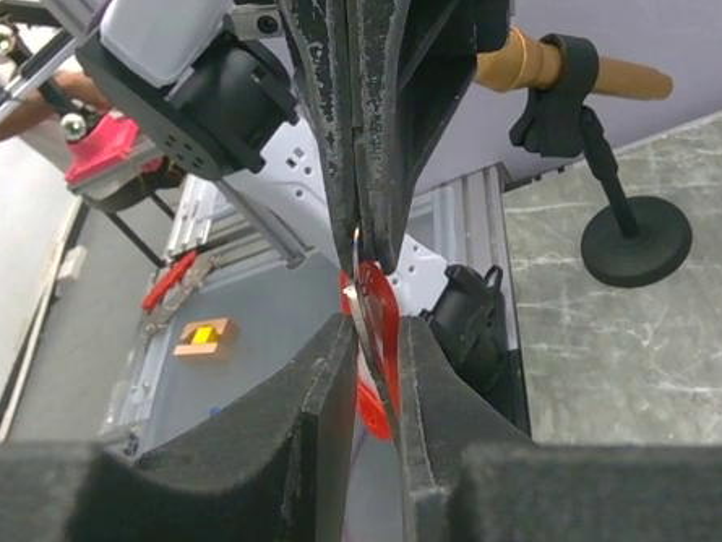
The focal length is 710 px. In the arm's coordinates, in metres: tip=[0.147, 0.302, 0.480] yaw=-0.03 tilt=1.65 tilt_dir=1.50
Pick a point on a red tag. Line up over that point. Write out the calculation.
Red tag: at (373, 317)
Where the gripper would land: (374, 328)
Error right in the image ≈ 0.003 m
Error up in the image ≈ -0.003 m
Image right, in the arm's axes = (cos(yaw), sin(yaw)) = (cos(-0.03), sin(-0.03)) = (1.000, -0.030)
Image up, in the arm's axes = (-sin(yaw), cos(yaw)) = (0.030, 1.000)
Move = error right * image right + error up * image up = 0.003 * (1.000, -0.030) + (-0.003) * (0.030, 1.000) = (0.003, -0.003) m
New position = tip + move = (0.147, 0.302) + (0.003, -0.003) = (0.150, 0.299) m
Length of the move = sqrt(0.003^2 + (-0.003)^2) = 0.004 m
Lined up already (within 0.02 m)? 0.004 < 0.02, so yes
